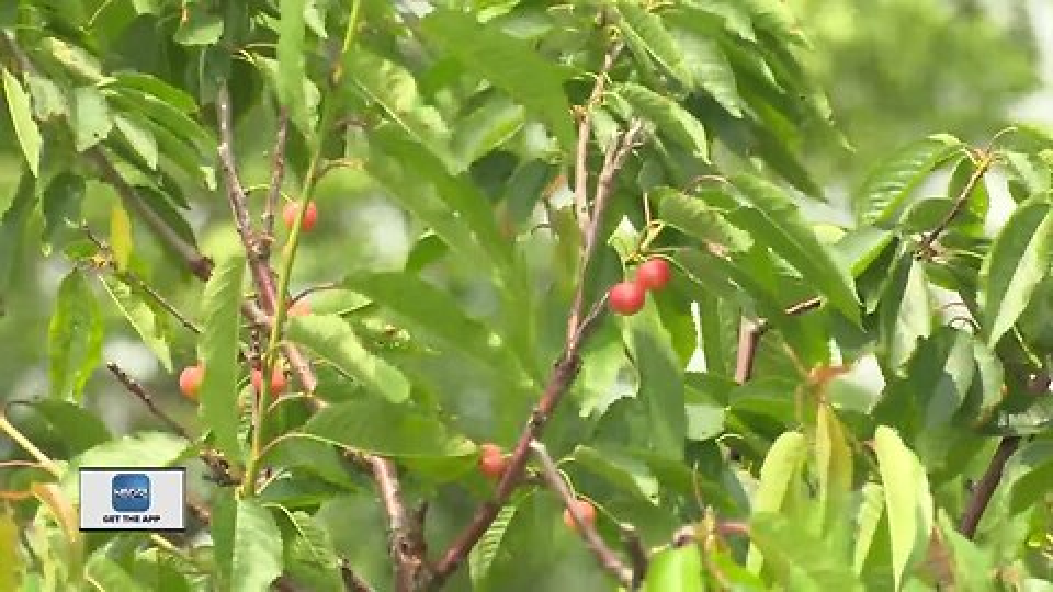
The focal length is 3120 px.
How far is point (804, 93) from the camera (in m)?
2.09
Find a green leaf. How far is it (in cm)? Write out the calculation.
Pixel: (222, 354)
Opposite edges: (220, 450), (224, 257)
Size in pixels = sqrt((224 - 220)^2 + (450 - 257)^2) = 193 px
Real size ≈ 10.0 cm
Depth = focal length * real size / size in pixels = 3120 * 10.0 / 193 = 161.7 cm
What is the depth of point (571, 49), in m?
2.01
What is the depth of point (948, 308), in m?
1.99
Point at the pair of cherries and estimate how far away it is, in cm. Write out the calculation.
Pixel: (639, 288)
Opposite edges: (613, 310), (667, 264)
Size in pixels = sqrt((667 - 613)^2 + (310 - 264)^2) = 71 px
Real size ≈ 4.0 cm
Depth = focal length * real size / size in pixels = 3120 * 4.0 / 71 = 175.8 cm
